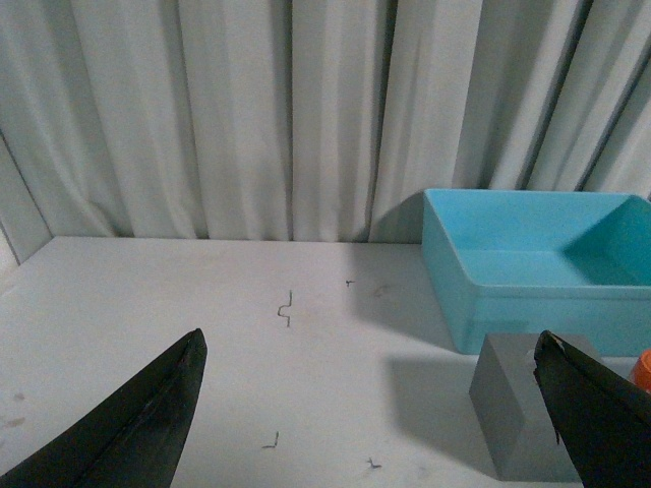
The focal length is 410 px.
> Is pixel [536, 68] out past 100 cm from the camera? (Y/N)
N.
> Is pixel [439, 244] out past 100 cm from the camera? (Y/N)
N.
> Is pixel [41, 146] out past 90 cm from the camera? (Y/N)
N.
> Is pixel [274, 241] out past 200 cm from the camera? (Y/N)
N.
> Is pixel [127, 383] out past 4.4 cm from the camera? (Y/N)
Y.
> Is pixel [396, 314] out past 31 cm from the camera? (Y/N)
Y.
